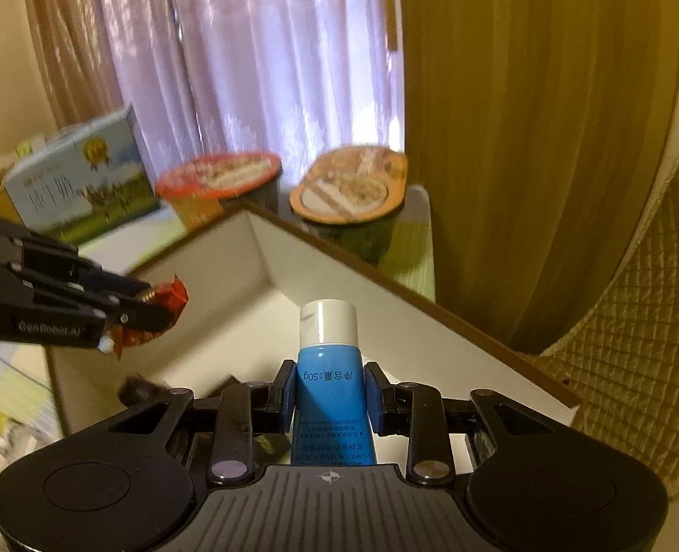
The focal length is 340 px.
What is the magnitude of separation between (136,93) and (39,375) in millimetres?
1407

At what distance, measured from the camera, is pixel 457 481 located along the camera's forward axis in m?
0.054

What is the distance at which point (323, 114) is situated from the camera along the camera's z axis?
1238 millimetres

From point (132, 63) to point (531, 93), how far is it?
1.539 meters

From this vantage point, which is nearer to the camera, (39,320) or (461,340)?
(39,320)

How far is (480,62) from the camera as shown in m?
0.396

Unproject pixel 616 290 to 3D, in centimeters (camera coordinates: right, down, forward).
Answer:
(51.4, 2.1, 48.5)

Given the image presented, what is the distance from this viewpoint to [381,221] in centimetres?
34.5

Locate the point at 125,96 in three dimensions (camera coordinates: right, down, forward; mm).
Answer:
(-982, -846, 1215)

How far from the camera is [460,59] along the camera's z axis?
399 mm

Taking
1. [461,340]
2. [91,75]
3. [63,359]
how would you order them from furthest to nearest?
[91,75], [63,359], [461,340]

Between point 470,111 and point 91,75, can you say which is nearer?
point 470,111

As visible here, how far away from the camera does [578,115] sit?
40.8cm

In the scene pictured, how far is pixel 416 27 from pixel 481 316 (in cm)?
60.7

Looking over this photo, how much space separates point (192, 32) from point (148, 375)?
4.420 feet

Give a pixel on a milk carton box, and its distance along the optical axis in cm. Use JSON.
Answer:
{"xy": [82, 185], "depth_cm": 46.9}

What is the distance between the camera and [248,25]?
1.039 meters

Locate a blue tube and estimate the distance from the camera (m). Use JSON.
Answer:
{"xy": [329, 360], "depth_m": 0.124}

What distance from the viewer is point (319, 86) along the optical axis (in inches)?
45.69
